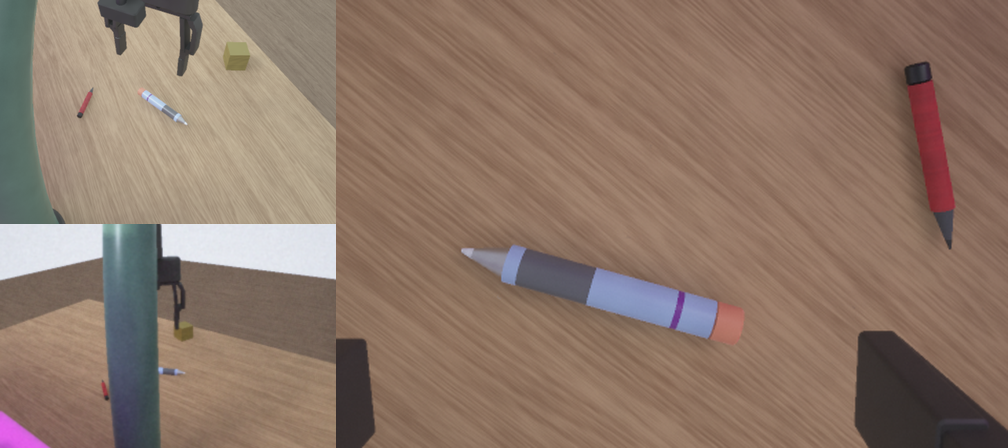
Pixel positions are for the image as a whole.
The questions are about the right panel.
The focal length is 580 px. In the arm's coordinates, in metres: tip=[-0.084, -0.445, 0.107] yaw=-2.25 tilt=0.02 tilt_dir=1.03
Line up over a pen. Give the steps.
Pen: at (931, 145)
Spot straight below the gripper: (642, 233)
Error right in the picture ~ 0.127 m
Error up in the picture ~ 0.041 m
Picture right, in the arm's axes = (cos(yaw), sin(yaw)) = (cos(-2.25), sin(-2.25)) = (-0.628, -0.778)
Picture up, in the arm's axes = (-sin(yaw), cos(yaw)) = (0.778, -0.628)
Move = error right * picture right + error up * picture up = 0.127 * (-0.628, -0.778) + 0.041 * (0.778, -0.628) = (-0.048, -0.125) m
Target = tip + move = (-0.084, -0.445) + (-0.048, -0.125) = (-0.132, -0.570) m
Length of the move = sqrt((-0.048)**2 + (-0.125)**2) = 0.134 m
Lined up before the move (within 0.02 m)? 0.134 >= 0.02, so no
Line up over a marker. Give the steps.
Marker: at (613, 293)
Spot straight below the gripper: (642, 233)
Error right in the picture ~ -0.013 m
Error up in the picture ~ -0.022 m
Picture right, in the arm's axes = (cos(yaw), sin(yaw)) = (cos(-2.25), sin(-2.25)) = (-0.628, -0.778)
Picture up, in the arm's axes = (-sin(yaw), cos(yaw)) = (0.778, -0.628)
Move = error right * picture right + error up * picture up = -0.013 * (-0.628, -0.778) + (-0.022) * (0.778, -0.628) = (-0.009, 0.024) m
Target = tip + move = (-0.084, -0.445) + (-0.009, 0.024) = (-0.093, -0.421) m
Length of the move = sqrt((-0.009)**2 + 0.024**2) = 0.026 m
Lined up before the move (within 0.02 m)? 0.026 >= 0.02, so no
